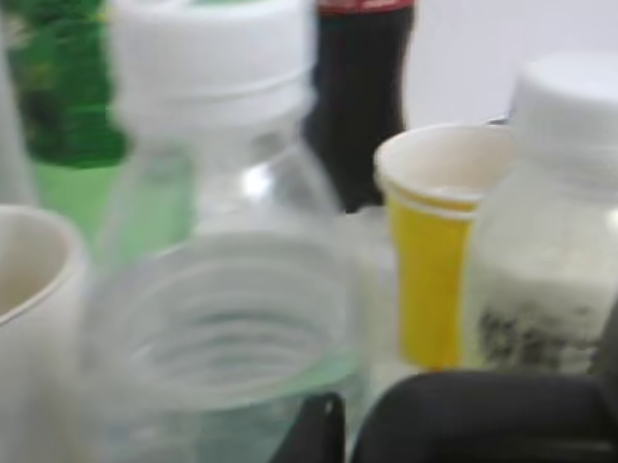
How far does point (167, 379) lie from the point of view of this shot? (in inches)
Approx. 5.2 in
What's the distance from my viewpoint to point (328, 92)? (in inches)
Approx. 16.2 in
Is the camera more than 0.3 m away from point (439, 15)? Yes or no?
Yes
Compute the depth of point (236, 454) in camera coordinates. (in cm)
Approx. 13.3 cm
